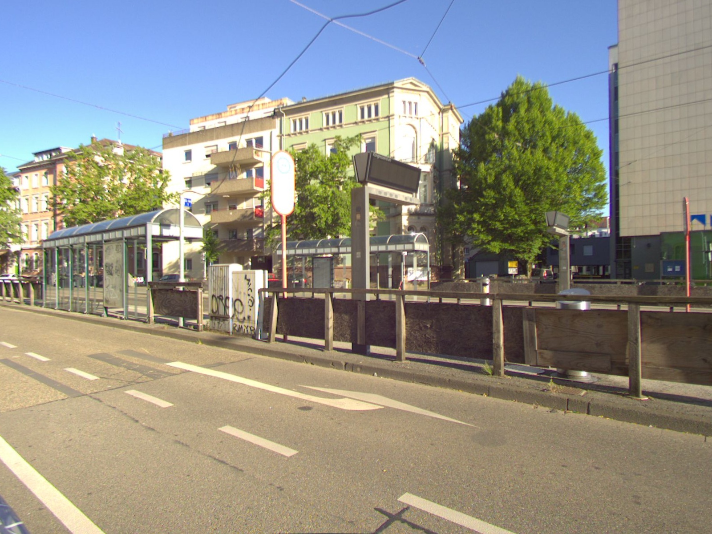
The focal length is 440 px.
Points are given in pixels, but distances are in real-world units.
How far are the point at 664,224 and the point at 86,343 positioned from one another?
37282 mm

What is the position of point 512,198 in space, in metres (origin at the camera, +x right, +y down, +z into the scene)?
(11.20, -4.77, 32.65)

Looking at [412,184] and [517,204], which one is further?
[517,204]

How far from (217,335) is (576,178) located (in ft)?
97.6

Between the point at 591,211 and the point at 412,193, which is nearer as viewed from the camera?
the point at 412,193

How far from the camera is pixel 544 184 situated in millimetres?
29612

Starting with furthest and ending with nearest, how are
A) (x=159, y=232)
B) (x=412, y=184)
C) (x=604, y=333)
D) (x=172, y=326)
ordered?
(x=159, y=232), (x=172, y=326), (x=412, y=184), (x=604, y=333)

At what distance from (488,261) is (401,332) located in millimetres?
46864

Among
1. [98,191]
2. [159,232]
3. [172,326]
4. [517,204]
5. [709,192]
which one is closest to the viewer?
[172,326]

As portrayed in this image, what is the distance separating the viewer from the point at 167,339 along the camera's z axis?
9410 mm

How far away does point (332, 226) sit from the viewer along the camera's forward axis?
34.6 meters

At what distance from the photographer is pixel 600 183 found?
115 feet

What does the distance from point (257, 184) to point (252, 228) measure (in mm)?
4152

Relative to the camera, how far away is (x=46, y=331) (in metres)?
10.9

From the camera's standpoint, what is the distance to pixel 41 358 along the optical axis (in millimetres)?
7400

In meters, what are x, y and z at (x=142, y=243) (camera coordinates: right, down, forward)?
(-6.86, -0.74, 13.86)

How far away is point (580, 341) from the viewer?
514cm

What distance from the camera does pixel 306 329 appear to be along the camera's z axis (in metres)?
7.80

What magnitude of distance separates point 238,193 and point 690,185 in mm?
35438

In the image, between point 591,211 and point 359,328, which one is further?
point 591,211

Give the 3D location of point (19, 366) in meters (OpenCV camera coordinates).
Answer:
(-5.30, 1.53, 6.71)

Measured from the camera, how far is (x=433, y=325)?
246 inches

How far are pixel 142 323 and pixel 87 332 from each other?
1261 mm
